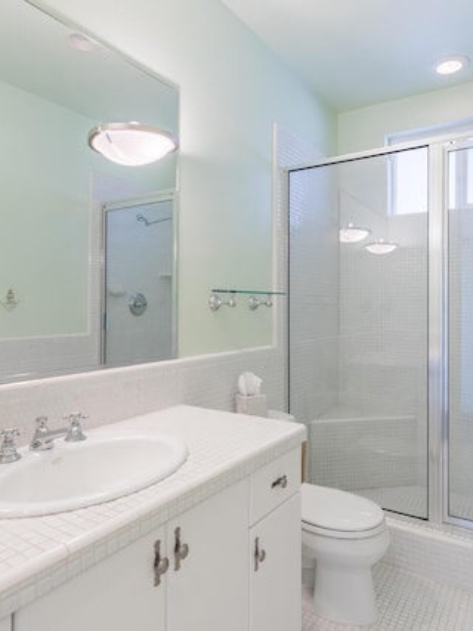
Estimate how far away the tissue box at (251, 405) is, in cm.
199.0
